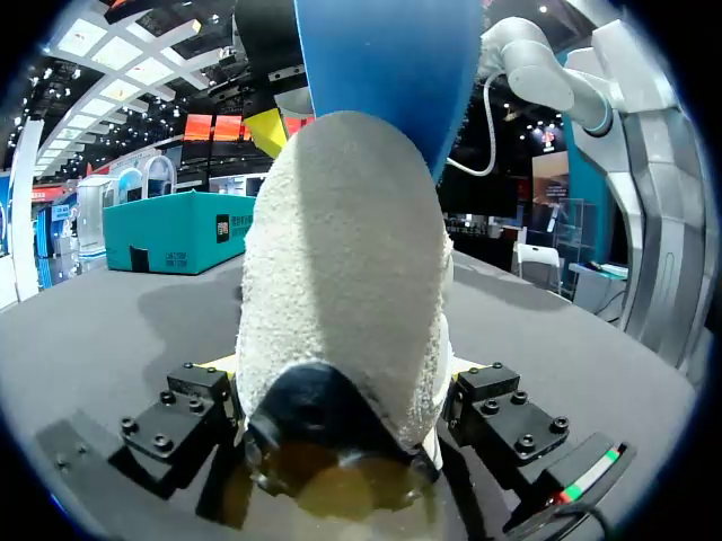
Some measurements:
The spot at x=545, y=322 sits 20.7 cm from the camera.
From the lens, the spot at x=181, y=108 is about 365.0 cm away.
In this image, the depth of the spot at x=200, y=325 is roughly 18.8 cm.
